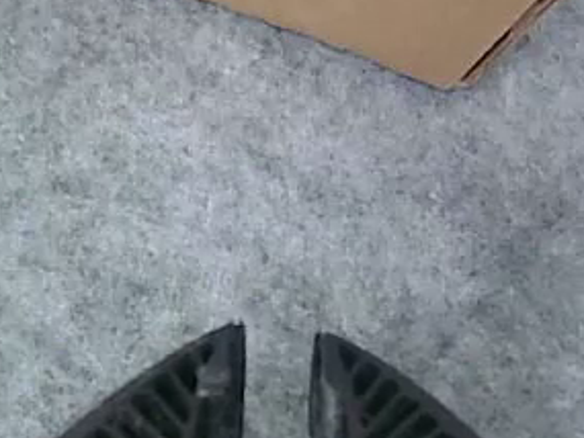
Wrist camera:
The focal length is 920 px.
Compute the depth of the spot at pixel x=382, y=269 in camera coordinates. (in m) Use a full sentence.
The spot at pixel x=382, y=269 lies at roughly 0.175m from the camera.

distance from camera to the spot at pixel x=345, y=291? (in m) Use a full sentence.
The range from the camera to the spot at pixel x=345, y=291 is 0.173m.

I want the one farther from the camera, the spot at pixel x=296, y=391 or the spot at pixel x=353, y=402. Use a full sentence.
As for the spot at pixel x=296, y=391 and the spot at pixel x=353, y=402, the farther away is the spot at pixel x=296, y=391.

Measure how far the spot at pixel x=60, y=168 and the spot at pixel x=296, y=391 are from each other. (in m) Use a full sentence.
The vector from the spot at pixel x=60, y=168 to the spot at pixel x=296, y=391 has a length of 0.058m.

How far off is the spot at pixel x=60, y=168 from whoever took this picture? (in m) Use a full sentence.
From the viewpoint of this photo, the spot at pixel x=60, y=168 is 0.169m away.

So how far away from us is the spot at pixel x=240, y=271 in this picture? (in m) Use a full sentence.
Judging by eye, the spot at pixel x=240, y=271 is 0.170m from the camera.

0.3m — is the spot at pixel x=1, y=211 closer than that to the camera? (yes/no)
Yes

